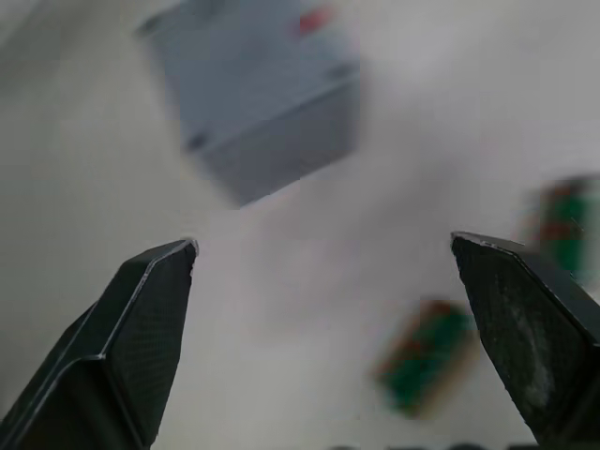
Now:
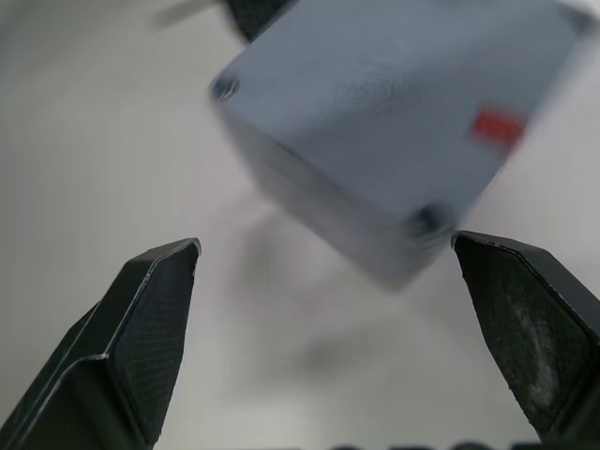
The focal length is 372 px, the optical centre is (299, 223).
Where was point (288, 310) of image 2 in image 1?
[216, 247]
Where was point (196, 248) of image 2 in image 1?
on the gripper
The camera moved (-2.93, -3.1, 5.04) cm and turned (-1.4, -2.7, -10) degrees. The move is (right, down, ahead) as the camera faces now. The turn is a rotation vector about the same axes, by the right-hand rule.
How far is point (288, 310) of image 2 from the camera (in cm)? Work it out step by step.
Match in image 1: (216, 247)
Lens distortion: small
With the camera's turn undone = (216, 247) rotated by (1.4, 2.7, 10) degrees = (232, 225)
Disparity in y = 225 − 310 = -85 px
Pixels from centre = 225 − 223 = 2 px
Depth = (focal length × move down − pixels from centre × move ahead) / disparity = (372 × (-3.1) − 2 × 5.04) / (-85) = (-1153.2 − 10.08) / (-85) = -1163.28 / (-85) = 13.7 cm
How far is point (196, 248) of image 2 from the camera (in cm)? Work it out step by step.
Match in image 1: it moves with the camera, so can't triangulate
Estimated depth ≈ 10.0 cm
